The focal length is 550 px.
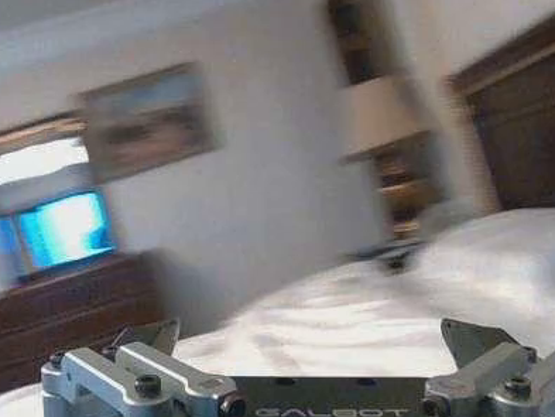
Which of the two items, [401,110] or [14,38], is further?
[14,38]

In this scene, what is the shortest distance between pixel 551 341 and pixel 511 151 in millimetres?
1008

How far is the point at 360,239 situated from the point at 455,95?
184.8cm

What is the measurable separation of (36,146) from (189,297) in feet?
4.548

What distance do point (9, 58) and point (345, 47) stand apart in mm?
2175

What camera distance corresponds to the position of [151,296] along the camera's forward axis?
317.0 cm

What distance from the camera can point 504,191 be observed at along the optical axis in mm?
1938

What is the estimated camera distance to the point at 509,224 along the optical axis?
1.564 meters

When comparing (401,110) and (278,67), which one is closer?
(401,110)

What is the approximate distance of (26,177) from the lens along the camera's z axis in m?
3.561

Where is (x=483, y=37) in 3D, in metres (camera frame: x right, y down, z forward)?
(0.689, -0.571, 1.826)

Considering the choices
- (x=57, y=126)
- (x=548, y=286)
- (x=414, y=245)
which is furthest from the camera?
(x=57, y=126)

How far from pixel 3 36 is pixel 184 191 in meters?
1.511

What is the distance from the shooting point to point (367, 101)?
7.910ft

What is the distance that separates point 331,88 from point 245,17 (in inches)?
29.40

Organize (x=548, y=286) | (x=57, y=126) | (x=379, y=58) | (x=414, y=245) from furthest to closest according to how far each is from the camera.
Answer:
(x=57, y=126) → (x=379, y=58) → (x=414, y=245) → (x=548, y=286)

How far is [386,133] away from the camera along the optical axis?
234.5cm

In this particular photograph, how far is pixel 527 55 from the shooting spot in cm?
154.3

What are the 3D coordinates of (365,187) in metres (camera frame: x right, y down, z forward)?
(0.596, -0.146, 3.754)

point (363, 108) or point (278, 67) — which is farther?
point (278, 67)

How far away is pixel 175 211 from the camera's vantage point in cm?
365.9

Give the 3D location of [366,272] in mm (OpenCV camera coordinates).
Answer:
(259, 184, 1610)

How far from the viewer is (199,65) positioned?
3.681m
